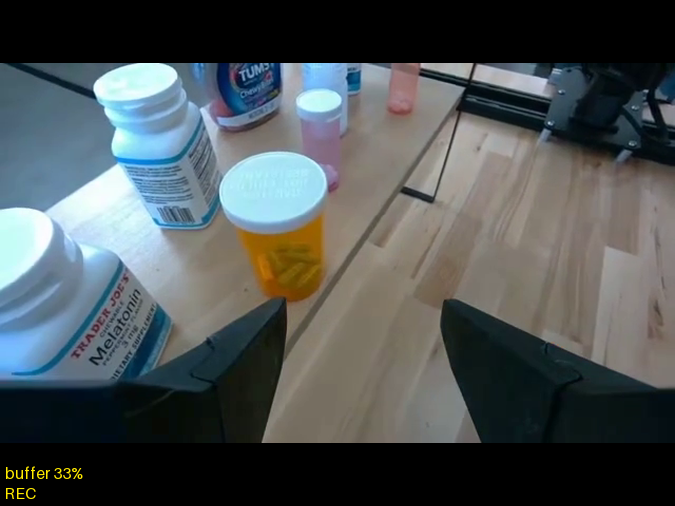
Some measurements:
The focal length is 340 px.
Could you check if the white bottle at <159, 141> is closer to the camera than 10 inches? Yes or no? Yes
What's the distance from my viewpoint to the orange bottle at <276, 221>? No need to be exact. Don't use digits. Five inches
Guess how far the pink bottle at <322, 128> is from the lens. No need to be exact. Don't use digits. Eight inches
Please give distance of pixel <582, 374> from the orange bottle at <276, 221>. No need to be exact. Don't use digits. Four inches
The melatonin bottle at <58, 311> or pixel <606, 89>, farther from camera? Pixel <606, 89>
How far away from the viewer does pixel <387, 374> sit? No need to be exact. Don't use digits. Twelve inches
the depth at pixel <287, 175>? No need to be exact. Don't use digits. Six inches
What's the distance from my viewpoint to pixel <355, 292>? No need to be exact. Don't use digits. Fourteen inches
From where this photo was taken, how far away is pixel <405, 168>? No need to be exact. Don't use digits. Ten inches
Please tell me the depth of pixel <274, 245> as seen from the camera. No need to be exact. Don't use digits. Six inches
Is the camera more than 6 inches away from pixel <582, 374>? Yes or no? No
